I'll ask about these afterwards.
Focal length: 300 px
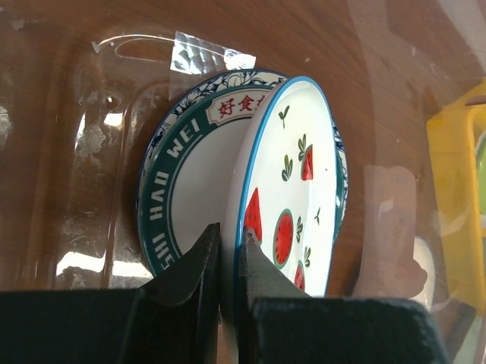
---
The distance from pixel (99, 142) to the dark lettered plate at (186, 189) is 69 millimeters.
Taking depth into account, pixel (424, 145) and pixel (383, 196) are 215 millimeters apart.
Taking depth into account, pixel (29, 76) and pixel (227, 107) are 128 millimeters apart.
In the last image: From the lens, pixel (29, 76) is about 181 millimeters away.
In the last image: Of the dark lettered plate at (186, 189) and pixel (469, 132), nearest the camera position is the dark lettered plate at (186, 189).
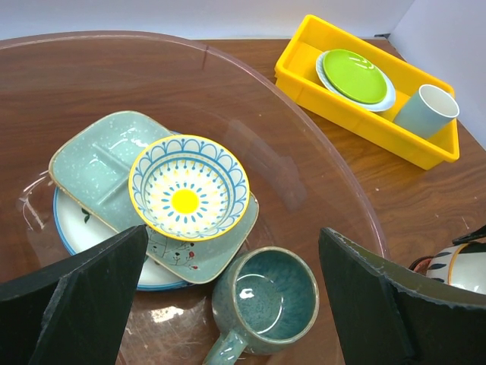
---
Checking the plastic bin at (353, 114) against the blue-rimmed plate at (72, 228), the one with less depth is the blue-rimmed plate.
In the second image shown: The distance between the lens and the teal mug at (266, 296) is 353 millimeters.
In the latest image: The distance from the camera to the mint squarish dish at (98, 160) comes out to 332 millimeters.
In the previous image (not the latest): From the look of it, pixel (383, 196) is 291 millimeters from the camera.
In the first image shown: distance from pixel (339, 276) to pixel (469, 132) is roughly 255 millimeters
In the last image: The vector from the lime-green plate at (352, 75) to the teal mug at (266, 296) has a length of 488 millimeters.
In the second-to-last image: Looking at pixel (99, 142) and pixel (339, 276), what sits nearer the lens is pixel (99, 142).
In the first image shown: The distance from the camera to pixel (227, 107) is 224 millimeters.
